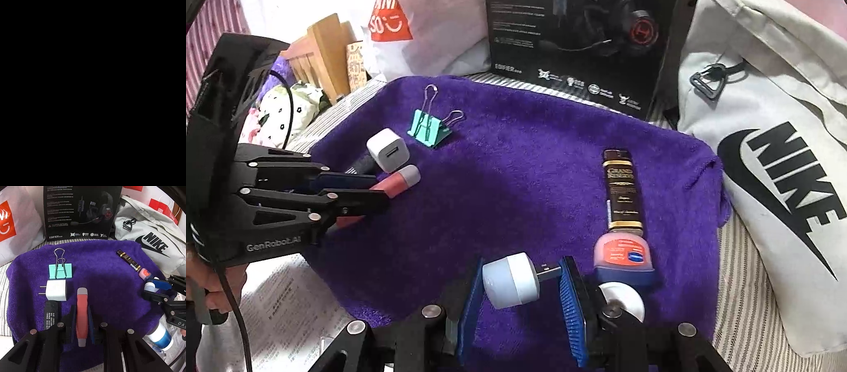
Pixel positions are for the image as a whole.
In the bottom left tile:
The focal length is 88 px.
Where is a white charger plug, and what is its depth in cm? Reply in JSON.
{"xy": [56, 290], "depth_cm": 11.8}
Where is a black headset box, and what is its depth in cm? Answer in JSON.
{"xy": [81, 211], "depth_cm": 17.7}
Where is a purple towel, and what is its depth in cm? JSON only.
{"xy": [104, 279], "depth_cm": 16.9}
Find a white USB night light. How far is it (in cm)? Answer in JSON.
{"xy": [149, 286], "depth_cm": 12.5}
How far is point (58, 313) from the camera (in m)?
0.12
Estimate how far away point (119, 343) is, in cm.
5.3
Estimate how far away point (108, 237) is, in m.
0.27
